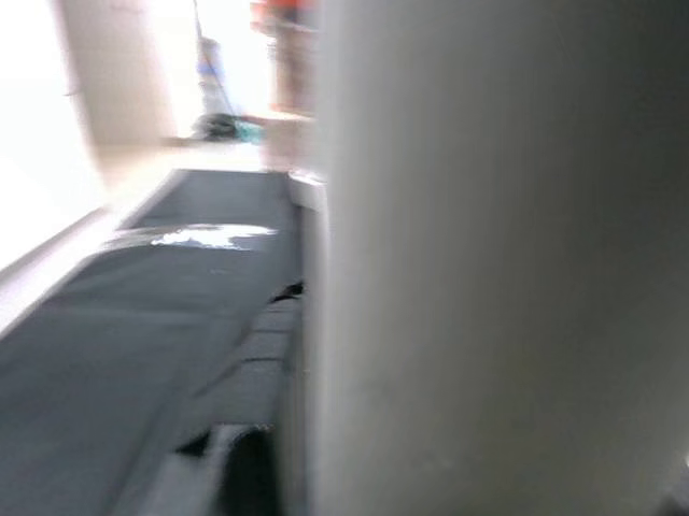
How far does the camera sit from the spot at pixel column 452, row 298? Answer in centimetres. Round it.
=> 5 centimetres
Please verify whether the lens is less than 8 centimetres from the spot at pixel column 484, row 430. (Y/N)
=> Y
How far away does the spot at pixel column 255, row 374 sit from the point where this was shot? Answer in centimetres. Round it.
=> 7 centimetres
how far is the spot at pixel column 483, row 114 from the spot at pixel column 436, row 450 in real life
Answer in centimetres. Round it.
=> 5 centimetres
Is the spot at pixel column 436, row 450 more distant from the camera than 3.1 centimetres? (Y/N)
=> Y
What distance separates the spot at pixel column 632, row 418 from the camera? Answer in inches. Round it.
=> 2 inches
